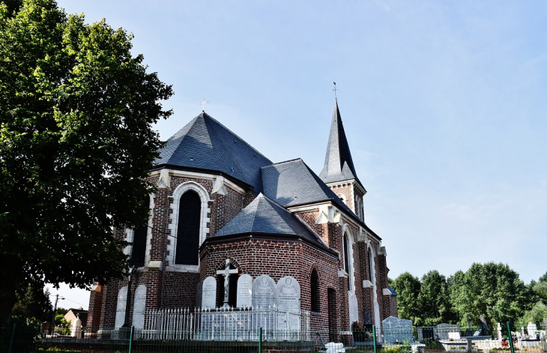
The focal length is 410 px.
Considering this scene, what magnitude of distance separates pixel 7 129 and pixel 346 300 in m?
15.3

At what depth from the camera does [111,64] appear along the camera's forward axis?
41.4 feet

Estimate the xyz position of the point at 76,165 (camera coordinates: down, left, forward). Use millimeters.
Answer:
(-336, 5883, 12172)

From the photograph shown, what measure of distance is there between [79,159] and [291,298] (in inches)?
331

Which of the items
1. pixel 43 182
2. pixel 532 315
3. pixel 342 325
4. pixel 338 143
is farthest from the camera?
pixel 532 315

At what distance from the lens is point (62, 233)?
39.0 ft

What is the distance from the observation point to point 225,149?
75.7 feet

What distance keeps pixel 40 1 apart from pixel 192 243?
10906mm

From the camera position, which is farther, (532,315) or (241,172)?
(532,315)

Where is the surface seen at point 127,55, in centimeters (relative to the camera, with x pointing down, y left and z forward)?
(-424, 512, 1422)

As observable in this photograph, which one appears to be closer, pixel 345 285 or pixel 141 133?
pixel 141 133

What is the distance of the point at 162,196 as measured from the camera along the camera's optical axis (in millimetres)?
18422

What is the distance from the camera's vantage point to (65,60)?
12.5 metres

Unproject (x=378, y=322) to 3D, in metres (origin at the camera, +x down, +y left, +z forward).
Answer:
(8.88, -6.35, 24.72)

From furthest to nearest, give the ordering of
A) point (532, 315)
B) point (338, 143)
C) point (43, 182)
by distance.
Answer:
1. point (532, 315)
2. point (338, 143)
3. point (43, 182)

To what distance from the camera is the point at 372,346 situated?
548 inches

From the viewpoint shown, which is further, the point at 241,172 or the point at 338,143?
the point at 338,143

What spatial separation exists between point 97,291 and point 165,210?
5180mm

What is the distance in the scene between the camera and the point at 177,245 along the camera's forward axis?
18.2 metres

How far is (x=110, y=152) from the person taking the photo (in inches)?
529

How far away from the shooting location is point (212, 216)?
18.8m

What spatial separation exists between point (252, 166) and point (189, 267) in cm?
940

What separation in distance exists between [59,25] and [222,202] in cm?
980
